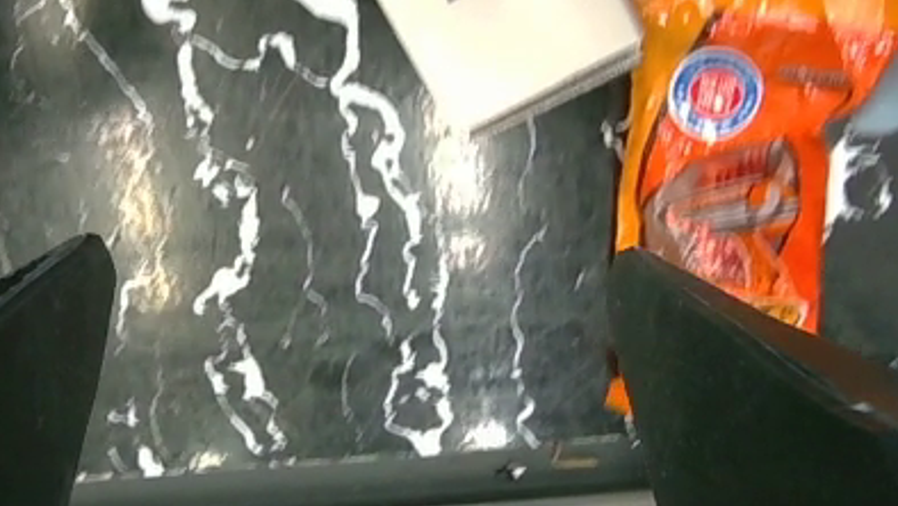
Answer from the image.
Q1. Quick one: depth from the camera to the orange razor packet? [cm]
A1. approx. 24.6 centimetres

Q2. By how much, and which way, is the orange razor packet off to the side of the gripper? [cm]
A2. 11.7 centimetres to the right

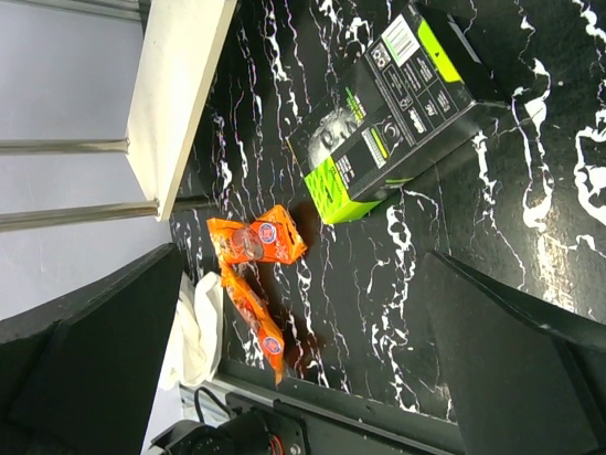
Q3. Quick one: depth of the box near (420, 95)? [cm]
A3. approx. 31.8 centimetres

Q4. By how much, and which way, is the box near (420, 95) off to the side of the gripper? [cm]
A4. 8.9 centimetres to the right

